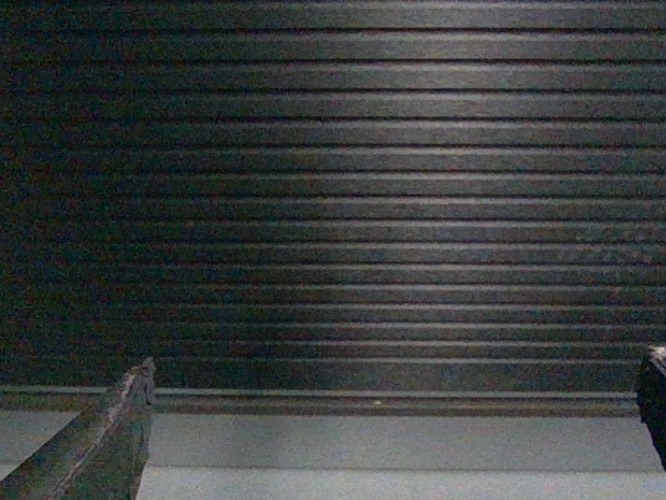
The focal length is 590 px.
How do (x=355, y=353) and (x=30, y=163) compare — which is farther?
(x=355, y=353)

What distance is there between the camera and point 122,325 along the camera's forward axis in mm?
560

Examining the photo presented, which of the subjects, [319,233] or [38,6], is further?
[319,233]

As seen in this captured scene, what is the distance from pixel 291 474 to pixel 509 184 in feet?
1.284

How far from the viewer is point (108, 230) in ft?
1.669

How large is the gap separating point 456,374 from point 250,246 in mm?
243

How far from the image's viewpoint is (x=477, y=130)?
1.500 feet

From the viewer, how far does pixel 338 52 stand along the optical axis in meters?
0.429

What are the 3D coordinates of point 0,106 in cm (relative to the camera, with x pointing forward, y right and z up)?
(45.5, -25.7, 11.1)

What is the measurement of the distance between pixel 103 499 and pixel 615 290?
0.533m

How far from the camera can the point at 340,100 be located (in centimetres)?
44.6

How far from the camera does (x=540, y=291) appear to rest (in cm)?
53.4

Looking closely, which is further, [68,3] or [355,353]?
[355,353]

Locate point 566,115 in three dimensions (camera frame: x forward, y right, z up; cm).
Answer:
(45.0, 17.9, 10.3)

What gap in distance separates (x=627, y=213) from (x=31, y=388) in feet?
1.928

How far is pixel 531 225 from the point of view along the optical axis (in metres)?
0.502

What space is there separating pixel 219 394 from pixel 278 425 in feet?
0.267

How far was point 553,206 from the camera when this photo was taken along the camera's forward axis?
49.2cm

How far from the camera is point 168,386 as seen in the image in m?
0.600

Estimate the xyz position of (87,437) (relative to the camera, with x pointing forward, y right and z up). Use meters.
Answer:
(0.081, -0.034, -0.026)

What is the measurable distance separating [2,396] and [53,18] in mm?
390
